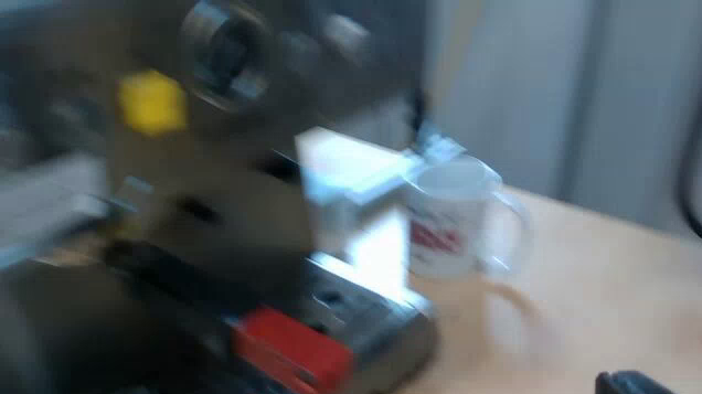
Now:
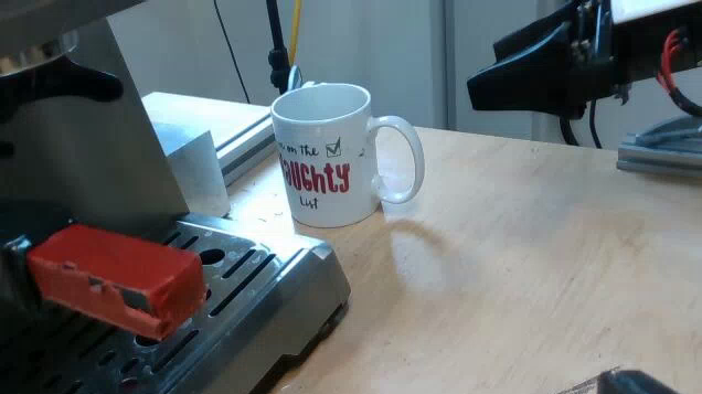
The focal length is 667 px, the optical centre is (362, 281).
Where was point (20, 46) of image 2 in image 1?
[237, 153]
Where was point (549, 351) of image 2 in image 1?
out of view
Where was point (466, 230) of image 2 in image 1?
[555, 303]
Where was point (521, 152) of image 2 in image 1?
[623, 235]
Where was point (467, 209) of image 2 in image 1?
[560, 282]
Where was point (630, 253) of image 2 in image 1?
[701, 356]
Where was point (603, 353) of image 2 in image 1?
out of view
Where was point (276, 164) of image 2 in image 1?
[397, 207]
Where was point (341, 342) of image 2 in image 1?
[426, 386]
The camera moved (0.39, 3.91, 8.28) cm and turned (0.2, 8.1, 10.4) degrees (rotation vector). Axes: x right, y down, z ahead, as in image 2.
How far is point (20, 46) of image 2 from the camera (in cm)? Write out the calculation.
Match in image 1: (237, 153)
Lens distortion: small
With the camera's turn undone = (237, 153) rotated by (-0.2, -8.1, -10.4) degrees = (115, 185)
Parallax in y = 185 − 46 = 139 px
Pixels from centre = 185 − 281 = -96 px
Depth = (focal length × move down − pixels from centre × move ahead) / parallax = (667 × 3.91 − (-96) × 8.28) / 139 = (2607.97 − (-794.88)) / 139 = 3402.85 / 139 = 24.5 cm
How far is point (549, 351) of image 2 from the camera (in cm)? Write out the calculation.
Match in image 1: out of view, so can't triangulate
Estimated depth ≈ 41.4 cm
